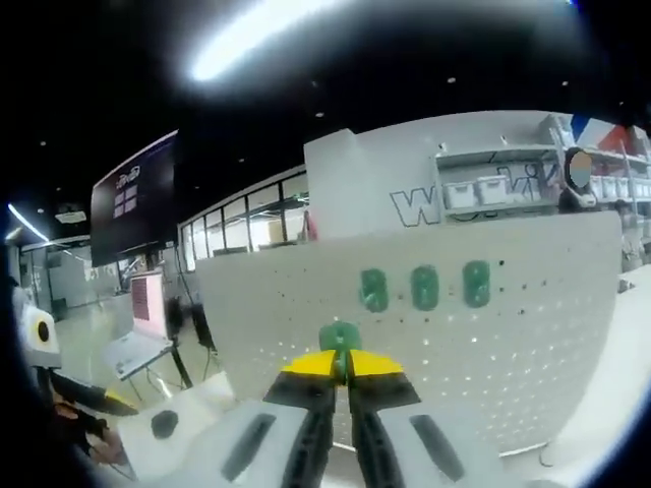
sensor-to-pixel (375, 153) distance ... 9 feet
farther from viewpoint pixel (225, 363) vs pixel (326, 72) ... pixel (326, 72)
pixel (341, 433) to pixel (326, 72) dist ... 8 feet
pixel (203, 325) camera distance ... 7 feet
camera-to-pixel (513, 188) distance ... 6 feet
